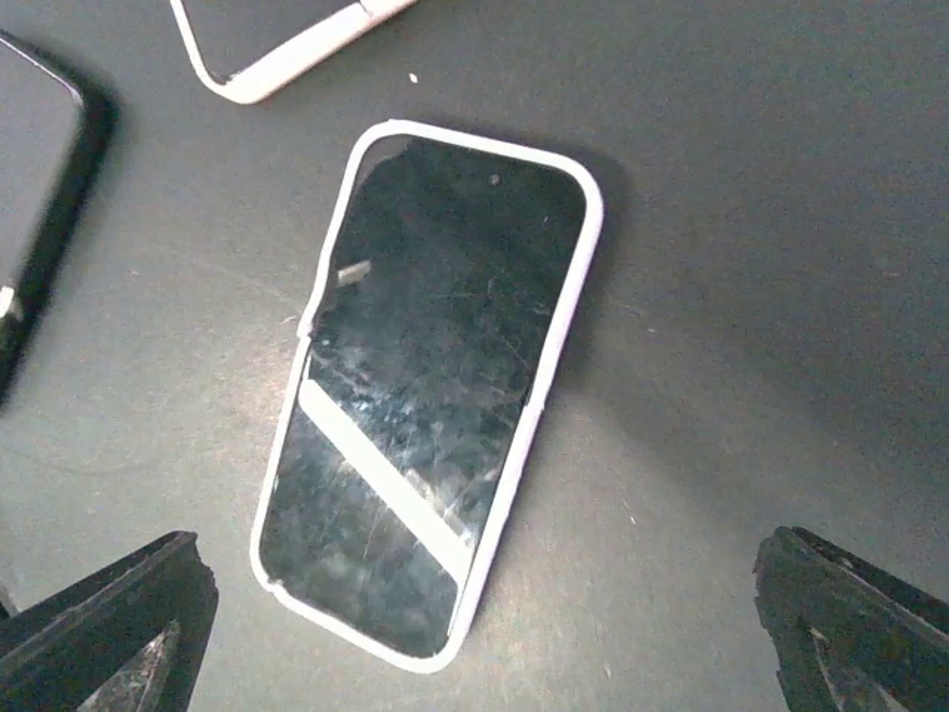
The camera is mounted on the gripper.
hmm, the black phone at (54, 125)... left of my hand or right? Left.
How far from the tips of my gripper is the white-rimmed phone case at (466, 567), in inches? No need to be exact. 3 inches.
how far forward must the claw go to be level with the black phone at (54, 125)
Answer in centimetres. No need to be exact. 16 centimetres.
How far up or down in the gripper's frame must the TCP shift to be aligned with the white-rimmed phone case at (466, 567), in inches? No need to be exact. 2 inches down.
